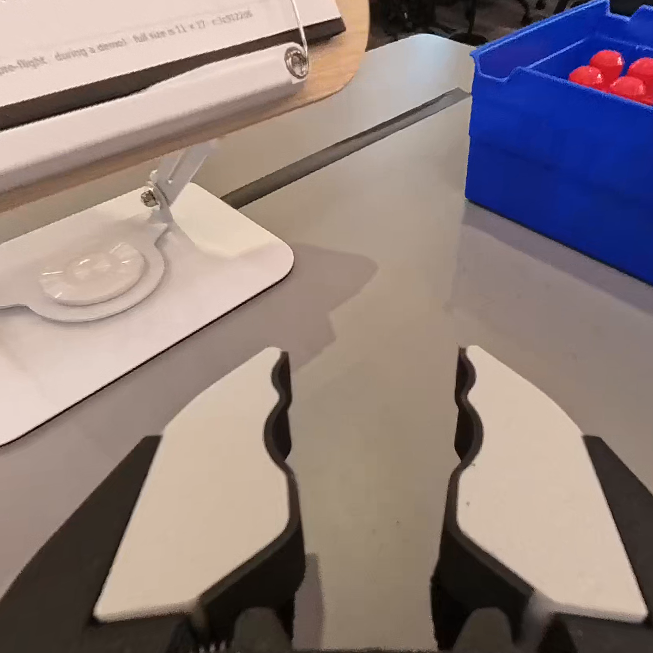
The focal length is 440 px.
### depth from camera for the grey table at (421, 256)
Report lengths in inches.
Roughly 12.9 inches.

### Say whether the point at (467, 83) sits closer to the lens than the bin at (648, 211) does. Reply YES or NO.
NO

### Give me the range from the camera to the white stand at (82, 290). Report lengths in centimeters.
Estimated at 30.1 centimeters.

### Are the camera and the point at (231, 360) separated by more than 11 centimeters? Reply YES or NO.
YES

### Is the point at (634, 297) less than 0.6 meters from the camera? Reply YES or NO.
YES

